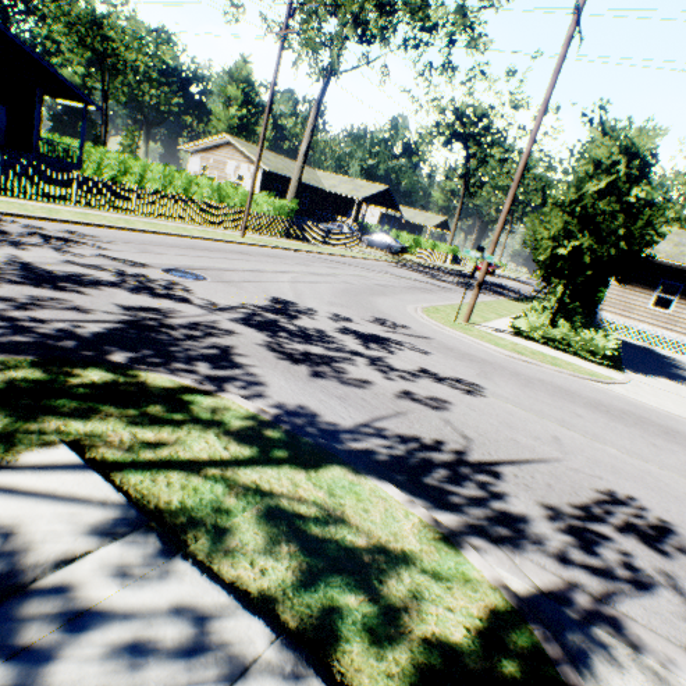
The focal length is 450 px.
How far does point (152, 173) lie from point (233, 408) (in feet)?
109

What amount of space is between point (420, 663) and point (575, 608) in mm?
1641

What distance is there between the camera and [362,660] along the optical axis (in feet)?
8.15

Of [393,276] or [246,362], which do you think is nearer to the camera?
[246,362]

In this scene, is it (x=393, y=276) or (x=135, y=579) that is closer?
(x=135, y=579)

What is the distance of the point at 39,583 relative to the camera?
2.35m

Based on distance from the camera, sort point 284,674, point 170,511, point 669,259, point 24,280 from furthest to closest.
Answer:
point 669,259 > point 24,280 > point 170,511 > point 284,674

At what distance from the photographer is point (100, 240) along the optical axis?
12.2 meters

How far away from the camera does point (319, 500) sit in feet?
12.3

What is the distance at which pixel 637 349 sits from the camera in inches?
870

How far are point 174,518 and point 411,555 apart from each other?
5.82 feet

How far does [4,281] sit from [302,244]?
69.5 feet

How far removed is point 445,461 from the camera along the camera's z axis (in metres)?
5.25

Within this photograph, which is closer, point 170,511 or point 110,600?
point 110,600

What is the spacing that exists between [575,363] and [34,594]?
13.8 meters

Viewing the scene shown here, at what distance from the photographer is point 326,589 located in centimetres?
288

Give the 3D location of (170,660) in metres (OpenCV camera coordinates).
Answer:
(-0.86, 1.58, 2.18)

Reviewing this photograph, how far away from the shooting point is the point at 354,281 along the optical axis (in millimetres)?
18006

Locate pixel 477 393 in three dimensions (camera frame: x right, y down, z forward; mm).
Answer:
(2443, 912, 8186)

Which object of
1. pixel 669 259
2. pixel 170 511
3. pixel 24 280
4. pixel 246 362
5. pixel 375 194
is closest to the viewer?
pixel 170 511

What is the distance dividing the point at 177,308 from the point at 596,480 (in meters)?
7.11

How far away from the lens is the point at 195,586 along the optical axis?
8.59 feet

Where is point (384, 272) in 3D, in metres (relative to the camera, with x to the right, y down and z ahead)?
(2.33, -4.02, 25.35)
